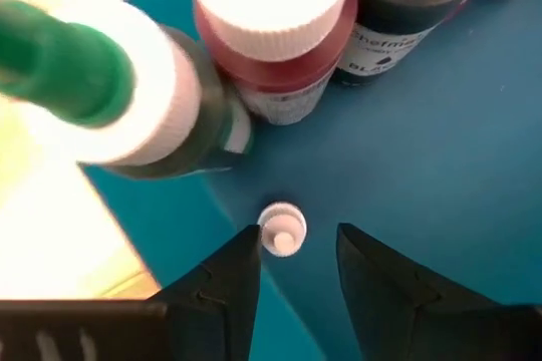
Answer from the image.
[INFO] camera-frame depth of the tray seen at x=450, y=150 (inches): 5.6
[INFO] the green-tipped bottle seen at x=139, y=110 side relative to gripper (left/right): left
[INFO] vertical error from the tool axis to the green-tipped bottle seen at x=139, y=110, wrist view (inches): up: 1.9
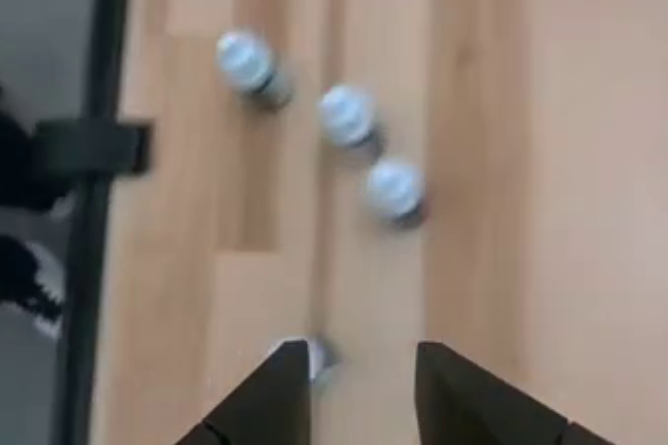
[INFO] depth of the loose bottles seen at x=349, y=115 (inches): 8.7
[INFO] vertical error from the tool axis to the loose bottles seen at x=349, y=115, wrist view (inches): up: 0.9
